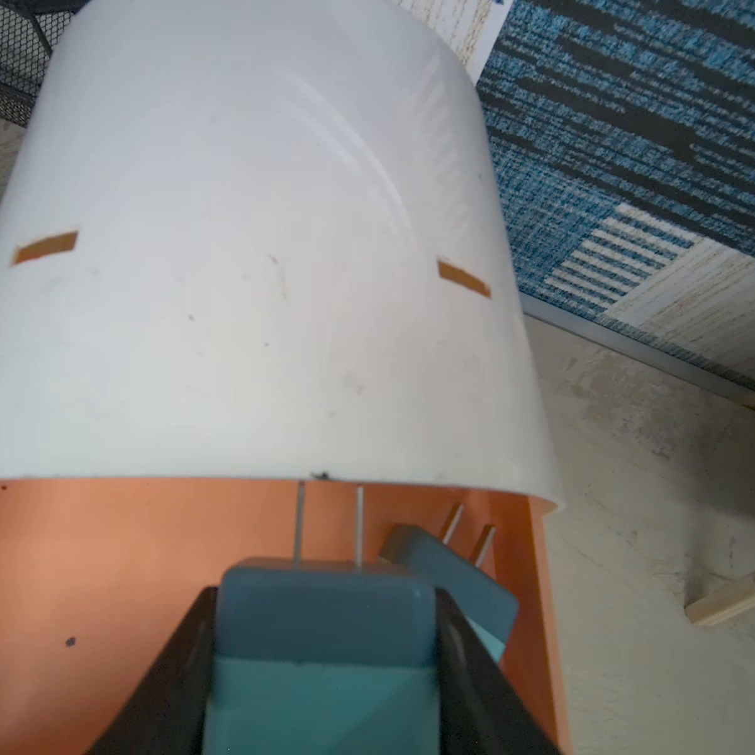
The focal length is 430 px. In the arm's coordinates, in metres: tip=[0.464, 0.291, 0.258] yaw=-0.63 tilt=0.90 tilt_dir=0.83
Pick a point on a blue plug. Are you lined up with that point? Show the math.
Blue plug: at (319, 653)
Where the gripper would land if lowered vertically: (327, 616)
Error right in the image ~ -0.004 m
Error up in the image ~ -0.005 m
Image right, in the arm's axes = (cos(yaw), sin(yaw)) = (cos(-0.63), sin(-0.63)) = (0.808, -0.589)
Image up, in the arm's axes = (-sin(yaw), cos(yaw)) = (0.589, 0.808)
Move = error right * image right + error up * image up = -0.004 * (0.808, -0.589) + (-0.005) * (0.589, 0.808) = (-0.006, -0.002) m
Goal = tip + move = (0.464, 0.291) + (-0.006, -0.002) = (0.458, 0.289) m
Distance to move = sqrt((-0.006)**2 + (-0.002)**2) = 0.006 m
Lined up (within 0.02 m)? 0.006 < 0.02, so yes
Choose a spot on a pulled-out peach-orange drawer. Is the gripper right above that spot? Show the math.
Pulled-out peach-orange drawer: at (93, 575)
Where the gripper would land if lowered vertically: (327, 616)
Error right in the image ~ -0.073 m
Error up in the image ~ 0.008 m
Image right, in the arm's axes = (cos(yaw), sin(yaw)) = (cos(-0.63), sin(-0.63)) = (0.808, -0.589)
Image up, in the arm's axes = (-sin(yaw), cos(yaw)) = (0.589, 0.808)
Move = error right * image right + error up * image up = -0.073 * (0.808, -0.589) + 0.008 * (0.589, 0.808) = (-0.054, 0.049) m
Goal = tip + move = (0.464, 0.291) + (-0.054, 0.049) = (0.410, 0.340) m
Distance to move = sqrt((-0.054)**2 + 0.049**2) = 0.073 m
Lined up (within 0.02 m)? 0.073 >= 0.02, so no
